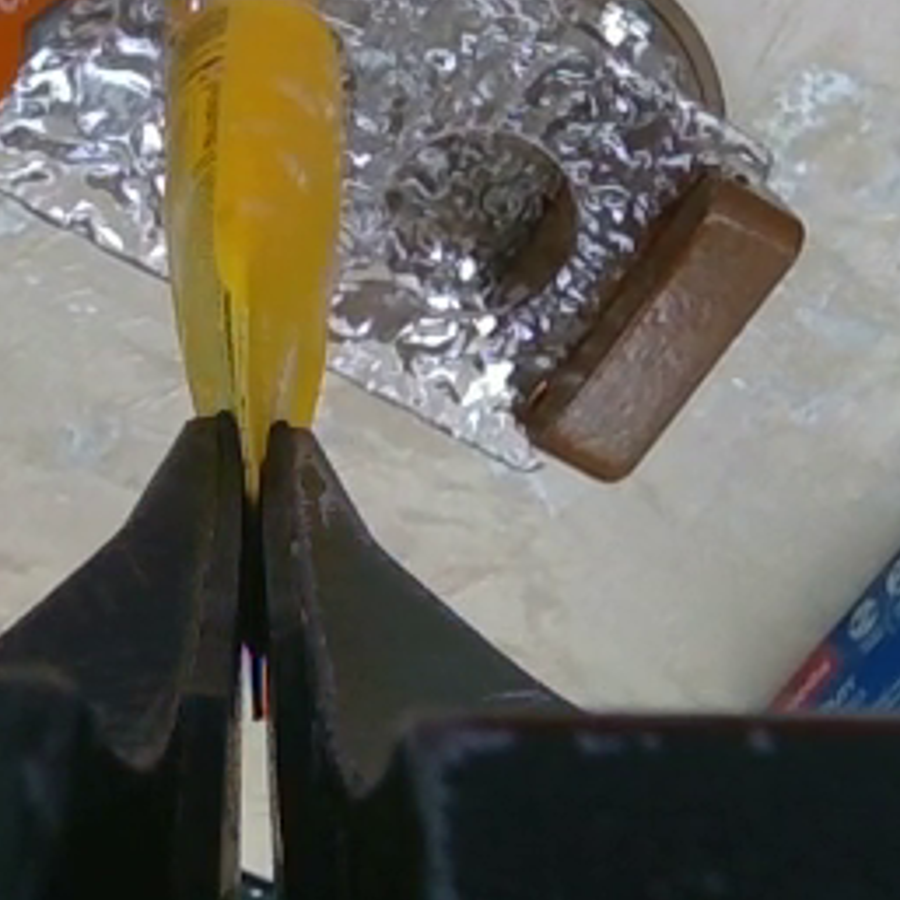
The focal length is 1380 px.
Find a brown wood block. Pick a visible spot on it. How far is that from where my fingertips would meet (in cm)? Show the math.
Where the fingertips would meet: at (256, 453), depth ≈ 14.9 cm
Brown wood block: at (719, 250), depth ≈ 23.3 cm
Forward = object depth - fingertip depth = 23.3 - 14.9 = 8.4 cm
Right of the fingertips ≈ 7.7 cm
Down from the fingertips ≈ -2.4 cm
Total distance = √(forward² + right² + down²) = √(8.4² + 7.7² + (-2.4)²) = 11.6 cm
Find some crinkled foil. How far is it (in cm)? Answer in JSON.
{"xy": [527, 127], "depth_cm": 23.7}
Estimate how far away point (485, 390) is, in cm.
25.6
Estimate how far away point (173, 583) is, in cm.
9.7
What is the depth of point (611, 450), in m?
0.25
